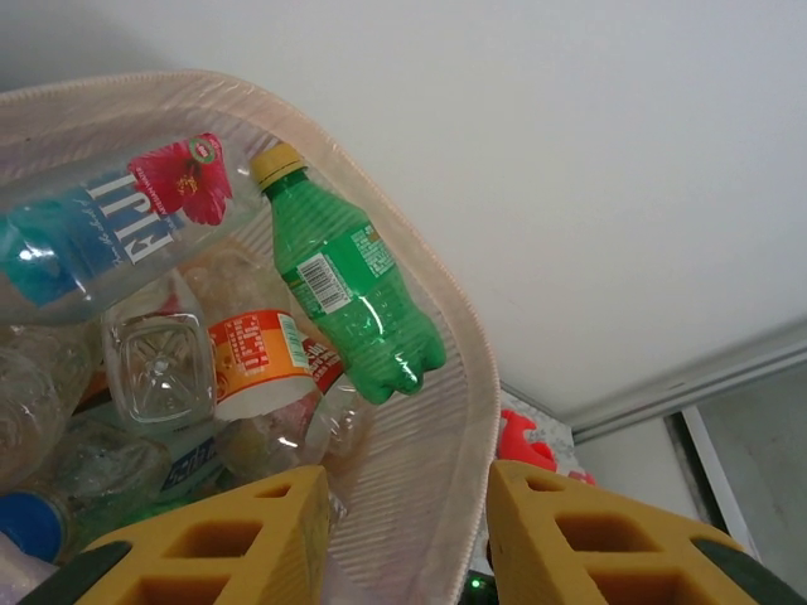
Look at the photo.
What's the distance from the claw tips to the red flower label near column 180, row 175?
(a) 18.4 centimetres
(b) 39.3 centimetres
(c) 8.7 centimetres
Answer:
(a) 18.4 centimetres
how far forward must the claw go to be level with the green bottle
(a) 38.1 centimetres
(b) 17.9 centimetres
Answer:
(b) 17.9 centimetres
side-to-side offset of the green bottle from fingertips
(a) 3.5 centimetres left
(b) 3.5 centimetres right
Answer:
(a) 3.5 centimetres left
if the hand moves 27 centimetres straight ahead, does it still fall short of the orange label near column 259, row 347
(a) Yes
(b) No
Answer:
(b) No
Is the orange label near column 259, row 347 right of the gripper or left of it?
(a) right
(b) left
Answer:
(b) left
